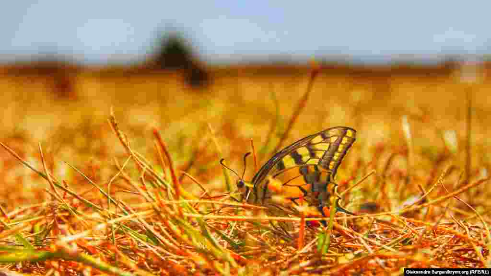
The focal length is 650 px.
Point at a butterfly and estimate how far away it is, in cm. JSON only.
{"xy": [301, 173], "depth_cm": 22.7}
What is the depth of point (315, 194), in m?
0.215
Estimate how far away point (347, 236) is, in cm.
20.8
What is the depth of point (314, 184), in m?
0.218
